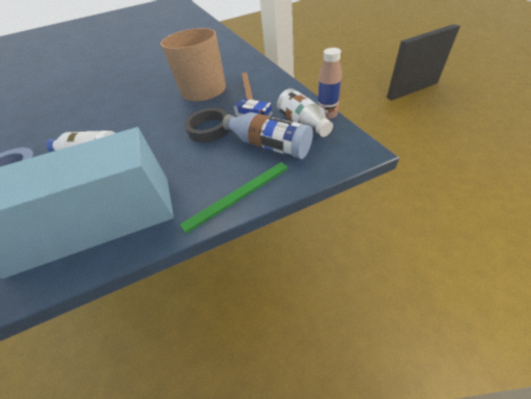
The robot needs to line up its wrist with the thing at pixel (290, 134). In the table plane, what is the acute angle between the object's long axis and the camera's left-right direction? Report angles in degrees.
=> Approximately 31 deg.
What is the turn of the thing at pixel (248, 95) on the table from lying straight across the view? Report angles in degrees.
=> Approximately 82 deg.
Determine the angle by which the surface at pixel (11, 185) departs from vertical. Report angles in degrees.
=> Approximately 90 deg.
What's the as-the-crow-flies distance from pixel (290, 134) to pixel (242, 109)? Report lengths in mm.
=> Approximately 190 mm.
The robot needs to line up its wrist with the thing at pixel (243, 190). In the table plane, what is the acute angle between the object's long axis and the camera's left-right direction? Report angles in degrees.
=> Approximately 38 deg.
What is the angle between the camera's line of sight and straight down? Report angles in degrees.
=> Approximately 41 deg.
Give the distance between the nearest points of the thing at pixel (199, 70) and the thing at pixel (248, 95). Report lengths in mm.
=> Approximately 49 mm.
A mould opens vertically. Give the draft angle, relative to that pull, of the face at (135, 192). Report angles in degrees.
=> Approximately 0 deg.
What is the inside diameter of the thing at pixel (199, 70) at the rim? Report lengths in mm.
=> Approximately 128 mm.
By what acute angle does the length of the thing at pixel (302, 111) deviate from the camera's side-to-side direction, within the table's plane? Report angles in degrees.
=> Approximately 60 deg.
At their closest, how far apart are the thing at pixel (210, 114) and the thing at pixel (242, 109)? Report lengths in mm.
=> Approximately 24 mm.
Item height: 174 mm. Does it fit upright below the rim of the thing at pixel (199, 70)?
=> No.
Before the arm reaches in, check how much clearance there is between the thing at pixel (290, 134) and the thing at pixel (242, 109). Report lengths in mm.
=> Approximately 40 mm.
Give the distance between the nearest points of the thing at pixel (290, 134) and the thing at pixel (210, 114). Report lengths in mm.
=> Approximately 8 mm.
